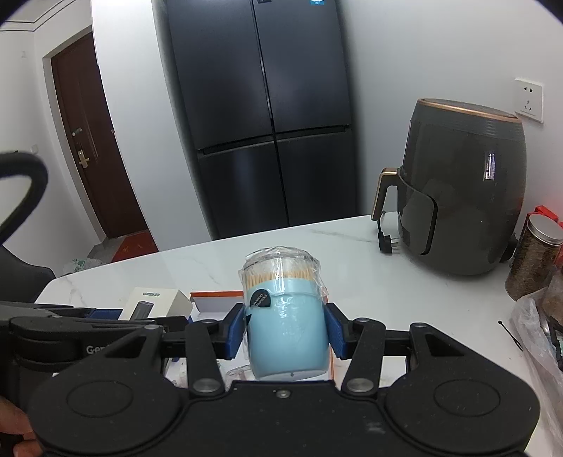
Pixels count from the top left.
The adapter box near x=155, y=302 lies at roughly 18.9cm from the camera.
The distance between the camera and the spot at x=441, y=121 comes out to 30.9cm.
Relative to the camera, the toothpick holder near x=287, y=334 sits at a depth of 11.1cm.
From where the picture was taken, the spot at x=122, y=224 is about 222.1cm away.
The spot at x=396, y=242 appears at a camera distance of 52.0cm.
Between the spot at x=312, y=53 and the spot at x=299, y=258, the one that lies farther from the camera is the spot at x=312, y=53.
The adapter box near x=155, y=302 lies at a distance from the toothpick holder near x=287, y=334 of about 13.0cm.
